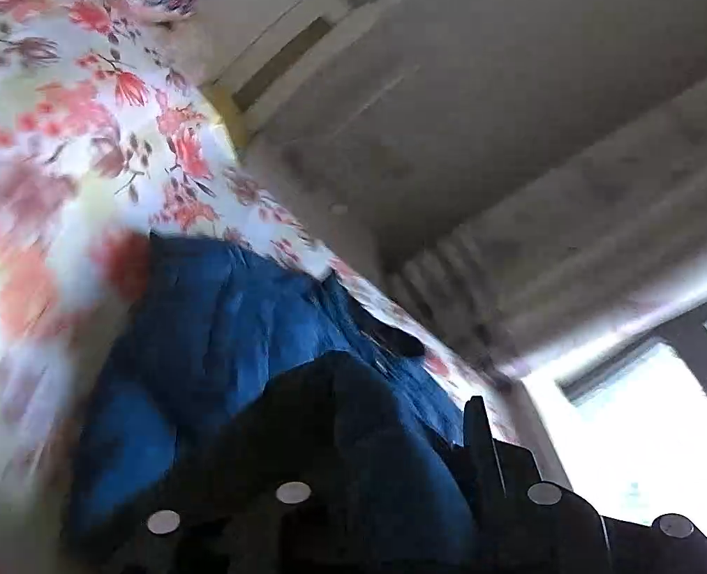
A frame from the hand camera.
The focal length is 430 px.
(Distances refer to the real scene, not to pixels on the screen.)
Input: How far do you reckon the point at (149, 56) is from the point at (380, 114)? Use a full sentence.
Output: The vector from the point at (149, 56) to the point at (380, 114) has a length of 89.7 cm.
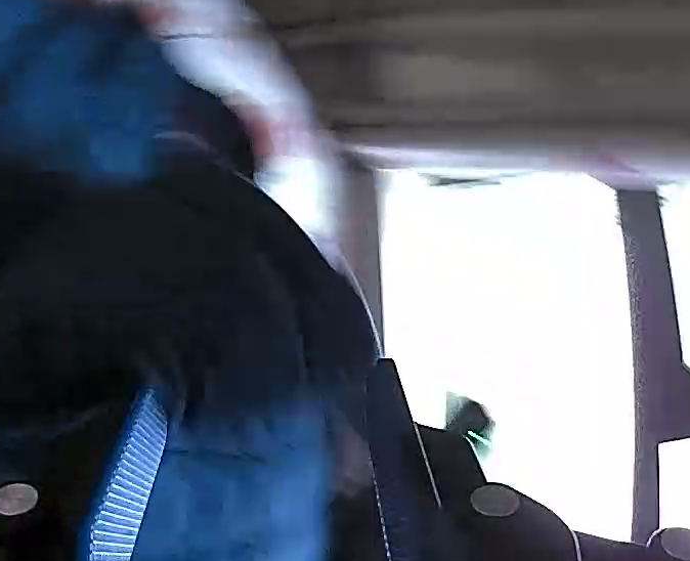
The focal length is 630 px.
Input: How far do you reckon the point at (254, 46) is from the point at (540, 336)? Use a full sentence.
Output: The vector from the point at (254, 46) to the point at (540, 336) has a length of 85.5 cm.
